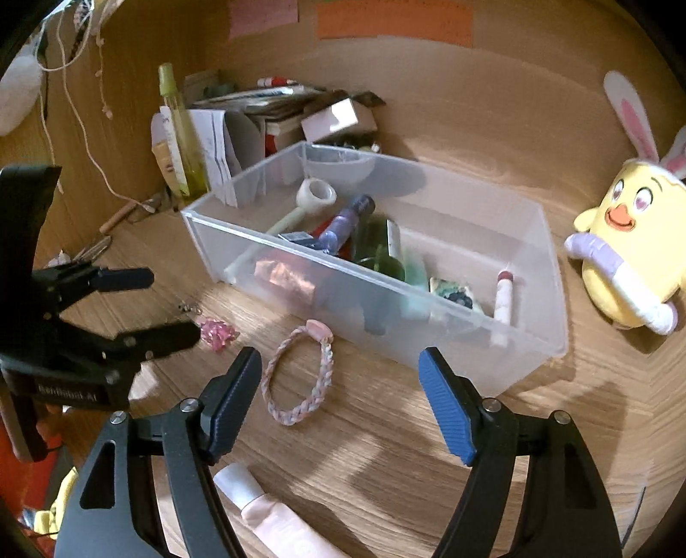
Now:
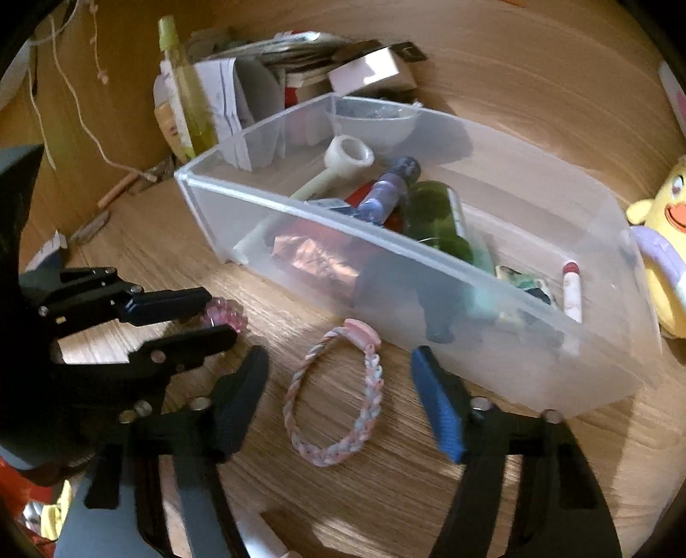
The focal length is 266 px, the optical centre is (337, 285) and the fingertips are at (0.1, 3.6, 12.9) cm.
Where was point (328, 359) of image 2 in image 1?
[295, 350]
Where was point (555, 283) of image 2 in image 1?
[489, 289]
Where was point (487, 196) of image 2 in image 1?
[436, 221]
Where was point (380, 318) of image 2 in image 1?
[333, 318]
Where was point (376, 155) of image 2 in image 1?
[339, 193]
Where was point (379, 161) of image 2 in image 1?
[343, 197]
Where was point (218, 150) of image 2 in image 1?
[213, 194]
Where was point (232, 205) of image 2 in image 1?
[224, 238]
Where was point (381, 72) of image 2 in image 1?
[344, 121]
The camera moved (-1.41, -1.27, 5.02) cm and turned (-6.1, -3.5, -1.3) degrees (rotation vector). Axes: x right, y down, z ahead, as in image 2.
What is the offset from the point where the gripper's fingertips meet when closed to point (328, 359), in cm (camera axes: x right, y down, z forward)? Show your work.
Match in image 1: (295, 350)
Lens distortion: small
With the camera's turn undone = (295, 350) rotated by (6.1, 3.5, 1.3) degrees = (311, 319)
Disparity in y = 319 - 359 = -40 px
Pixels from centre = 319 - 285 = 34 px
Depth = (focal length × move down - pixels from centre × move ahead) / disparity = (266 × (-1.27) - 34 × 5.02) / (-40) = (-337.82 - 170.68) / (-40) = -508.5 / (-40) = 12.7 cm
Right of the camera = (x - centre x) × depth / focal length = (328 - 337) × 12.7 / 266 = -0.4 cm
Down from the camera = (y - centre y) × depth / focal length = (359 - 285) × 12.7 / 266 = 3.5 cm
Offset = (right, down, depth) - fingertips = (-0.4, 3.5, 12.7) - (0.1, 3.6, 12.9) = (-0.5, -0.1, -0.2) cm
Would closing now pinch that exact spot? yes
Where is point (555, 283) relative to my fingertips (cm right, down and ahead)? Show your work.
Match in image 1: (489, 289)
Lens distortion: too large to triangulate
Estimated depth ≈ 15.0 cm
Right of the camera ≈ 16.3 cm
Down from the camera ≈ -0.2 cm
Offset = (right, down, depth) - fingertips = (16.3, -0.2, 15.0) - (0.1, 3.6, 12.9) = (16.2, -3.8, 2.1) cm
Would closing now pinch that exact spot? no
